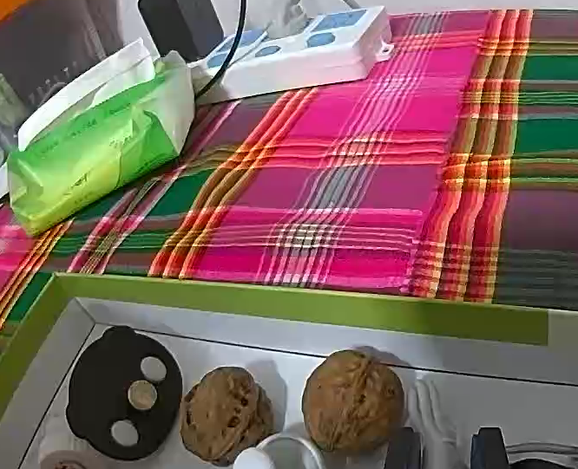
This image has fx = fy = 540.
depth to the spot at pixel [153, 370]: 19cm
distance the spot at pixel [153, 370] to the spot at pixel [106, 179]: 17cm
the spot at pixel [285, 42] range from camera: 36cm
less depth (the spot at pixel [370, 60] vs the spot at pixel [328, 341]): the spot at pixel [328, 341]
the spot at pixel [279, 387]/the spot at pixel [12, 351] farther from lens: the spot at pixel [12, 351]
line length the spot at pixel [279, 387] to the spot at pixel [285, 42]: 26cm
the spot at pixel [370, 60] distance from the spot at pixel [12, 351]: 27cm
